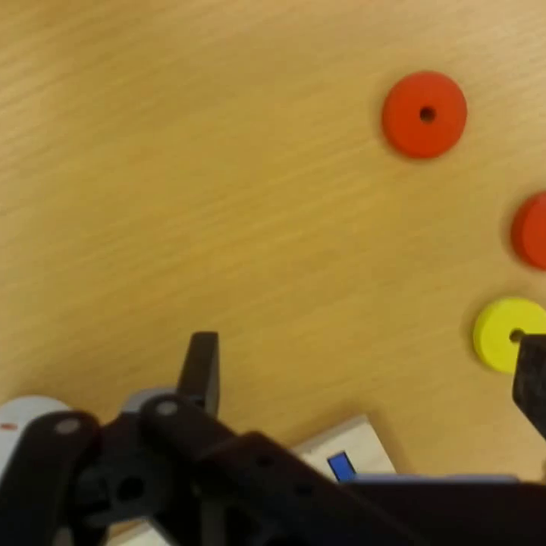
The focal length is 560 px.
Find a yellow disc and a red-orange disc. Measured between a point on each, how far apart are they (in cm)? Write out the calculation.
Yellow disc: at (513, 317), depth ≈ 26.5 cm
Red-orange disc: at (425, 107), depth ≈ 24.4 cm
Difference in the image plane ≈ 10.5 cm
Depth difference = 26.5 - 24.4 = 2.1 cm
Straight-line distance = sqrt(difference in the image plane^2 + depth difference^2) = sqrt(10.5^2 + 2.1^2) = 10.7 cm
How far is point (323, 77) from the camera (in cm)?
25.0
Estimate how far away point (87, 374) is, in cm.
28.1
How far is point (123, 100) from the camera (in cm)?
25.2
